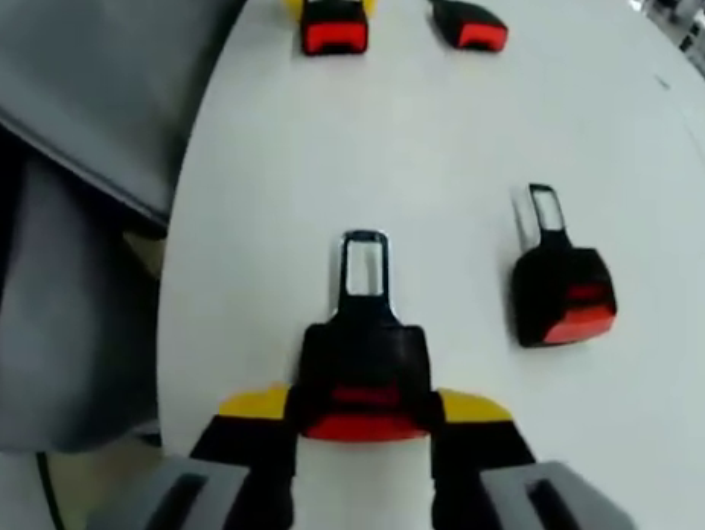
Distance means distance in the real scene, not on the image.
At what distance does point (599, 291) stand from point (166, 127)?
0.278 meters

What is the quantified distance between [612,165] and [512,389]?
195mm

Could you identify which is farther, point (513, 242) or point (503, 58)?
point (503, 58)

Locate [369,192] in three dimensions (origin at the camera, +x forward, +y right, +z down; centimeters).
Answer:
(16.5, 0.9, -3.7)

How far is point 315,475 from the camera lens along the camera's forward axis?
11.8 centimetres

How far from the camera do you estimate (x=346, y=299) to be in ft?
0.457

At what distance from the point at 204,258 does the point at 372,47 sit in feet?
0.657

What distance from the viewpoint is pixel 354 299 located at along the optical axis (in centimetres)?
14.0

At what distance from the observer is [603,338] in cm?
13.9

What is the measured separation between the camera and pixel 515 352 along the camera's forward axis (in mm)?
138

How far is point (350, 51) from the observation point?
0.204 metres

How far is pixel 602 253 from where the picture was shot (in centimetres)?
15.7

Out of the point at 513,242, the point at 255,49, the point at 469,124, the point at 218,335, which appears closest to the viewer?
the point at 218,335

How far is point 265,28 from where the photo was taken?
0.739 feet

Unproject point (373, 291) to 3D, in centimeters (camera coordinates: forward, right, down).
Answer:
(14.7, 1.0, 1.2)

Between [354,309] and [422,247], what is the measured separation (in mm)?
47

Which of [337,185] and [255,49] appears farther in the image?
[255,49]

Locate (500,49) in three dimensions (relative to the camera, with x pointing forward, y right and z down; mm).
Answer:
(213, 129, -186)

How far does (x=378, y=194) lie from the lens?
164mm

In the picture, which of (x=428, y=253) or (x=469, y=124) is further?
(x=469, y=124)

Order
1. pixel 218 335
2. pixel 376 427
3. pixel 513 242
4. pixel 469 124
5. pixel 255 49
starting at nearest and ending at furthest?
1. pixel 376 427
2. pixel 218 335
3. pixel 513 242
4. pixel 469 124
5. pixel 255 49

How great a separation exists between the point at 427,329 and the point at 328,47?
0.205 meters

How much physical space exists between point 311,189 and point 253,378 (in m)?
0.098
